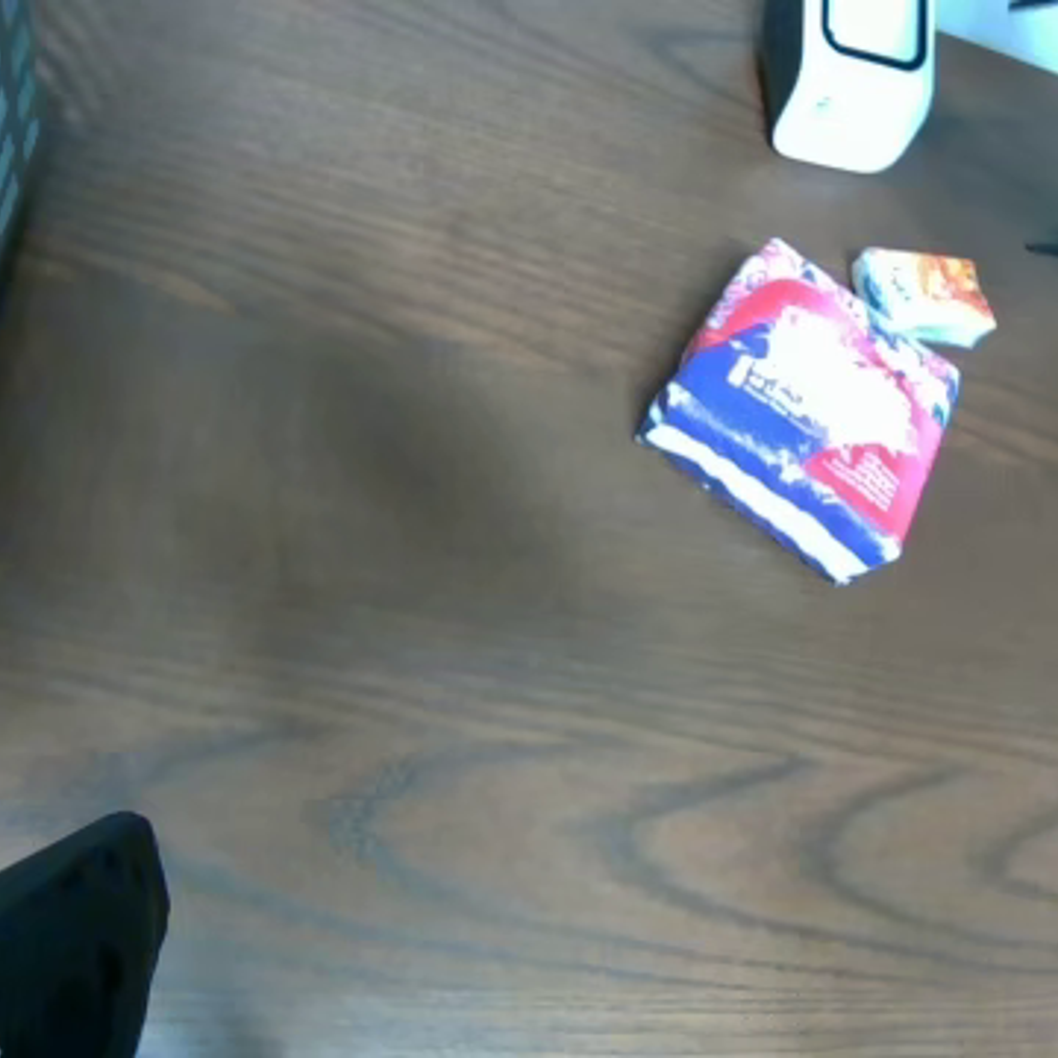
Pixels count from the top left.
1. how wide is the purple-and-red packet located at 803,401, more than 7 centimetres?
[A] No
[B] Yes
[B] Yes
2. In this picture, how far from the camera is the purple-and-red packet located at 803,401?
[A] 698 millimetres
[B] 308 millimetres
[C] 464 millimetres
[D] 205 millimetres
[C] 464 millimetres
